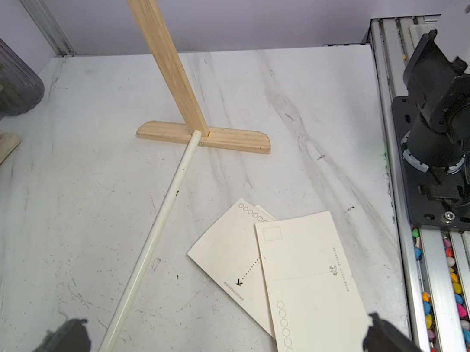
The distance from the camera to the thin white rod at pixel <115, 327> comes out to 12.2 in.
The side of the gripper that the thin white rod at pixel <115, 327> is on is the left.
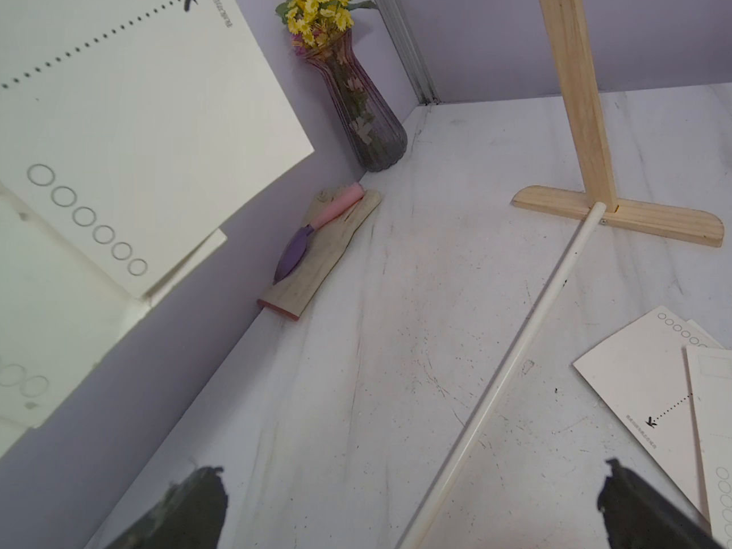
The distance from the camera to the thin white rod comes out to 13.2 in.
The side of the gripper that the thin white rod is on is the right.
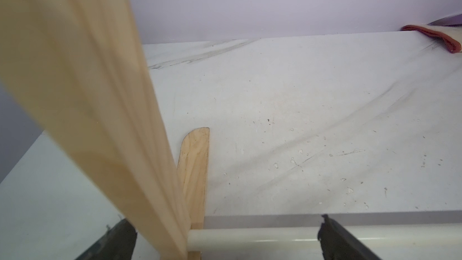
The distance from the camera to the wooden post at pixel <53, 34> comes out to 1.2 in.
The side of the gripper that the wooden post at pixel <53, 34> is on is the left.
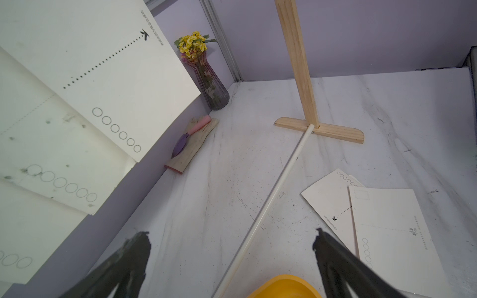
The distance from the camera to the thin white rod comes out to 13.4 in.
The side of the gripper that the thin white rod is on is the right.
